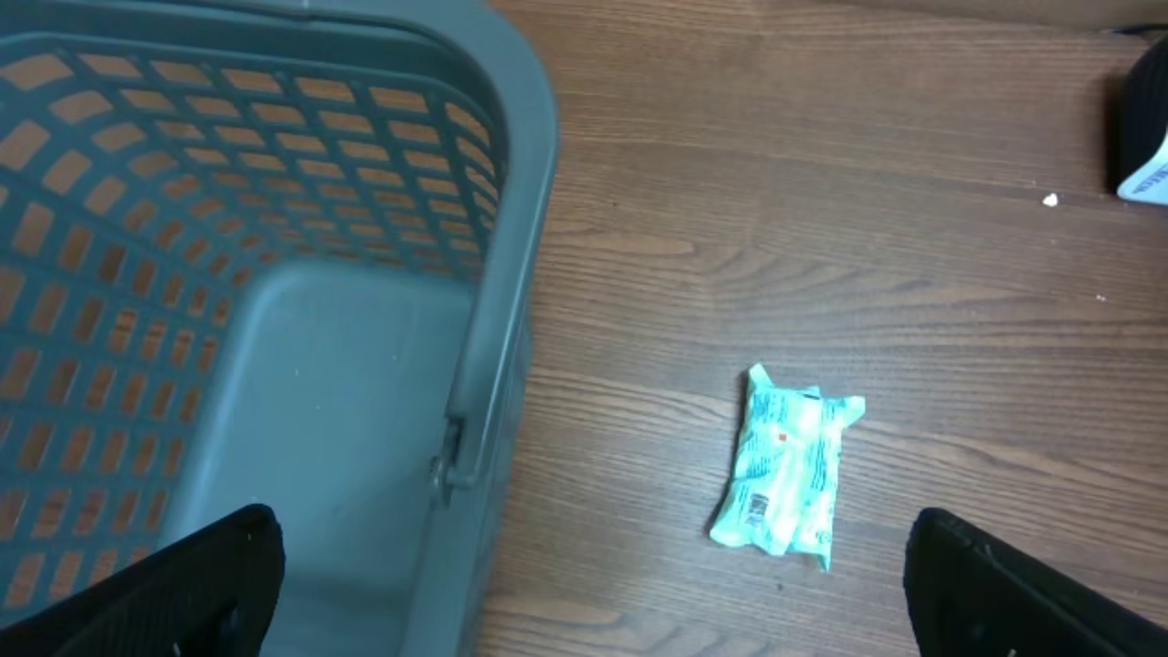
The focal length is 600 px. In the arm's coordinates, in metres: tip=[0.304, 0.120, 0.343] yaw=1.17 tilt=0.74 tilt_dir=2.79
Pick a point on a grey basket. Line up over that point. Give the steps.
Grey basket: at (278, 157)
Where the gripper would land: (606, 509)
Offset right in the picture ≈ -0.177 m
Offset up in the picture ≈ 0.184 m
Picture right, in the arm's axes = (cos(yaw), sin(yaw)) = (cos(1.17), sin(1.17)) = (0.390, 0.921)
Picture up, in the arm's axes = (-sin(yaw), cos(yaw)) = (-0.921, 0.390)
Move = offset right × picture right + offset up × picture up = -0.177 × (0.390, 0.921) + 0.184 × (-0.921, 0.390) = (-0.238, -0.091) m
Target = tip + move = (0.304, 0.120) + (-0.238, -0.091) = (0.066, 0.029) m
Distance to move = √((-0.238)² + (-0.091)²) = 0.255 m
Already lined up (within 0.02 m)? 0.255 ≥ 0.02, so no
